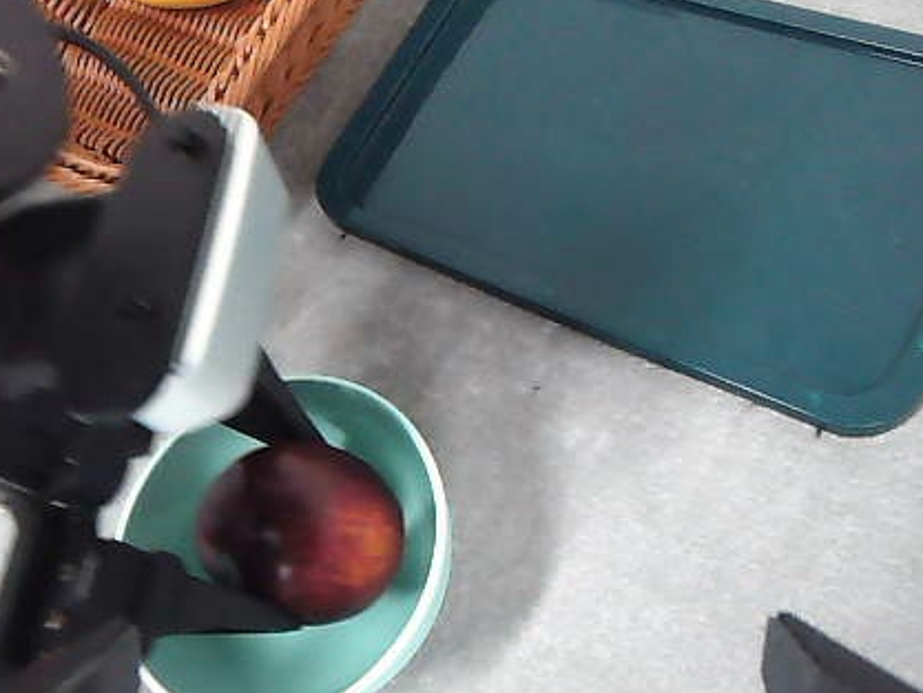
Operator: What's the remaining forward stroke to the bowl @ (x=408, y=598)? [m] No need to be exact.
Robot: About 0.20 m, forward only.
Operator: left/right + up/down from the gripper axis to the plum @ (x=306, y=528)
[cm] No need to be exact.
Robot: Move the gripper 4 cm left and 7 cm down.
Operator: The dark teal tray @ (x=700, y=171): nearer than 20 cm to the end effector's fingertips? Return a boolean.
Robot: False
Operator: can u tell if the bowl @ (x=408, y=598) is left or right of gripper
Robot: Left, no doubt.
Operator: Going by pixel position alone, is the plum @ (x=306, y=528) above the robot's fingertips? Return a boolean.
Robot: True.
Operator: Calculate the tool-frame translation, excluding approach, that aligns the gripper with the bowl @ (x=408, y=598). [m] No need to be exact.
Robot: Move 0.02 m left and 0.12 m down.
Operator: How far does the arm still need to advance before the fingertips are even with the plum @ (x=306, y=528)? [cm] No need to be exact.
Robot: About 17 cm.
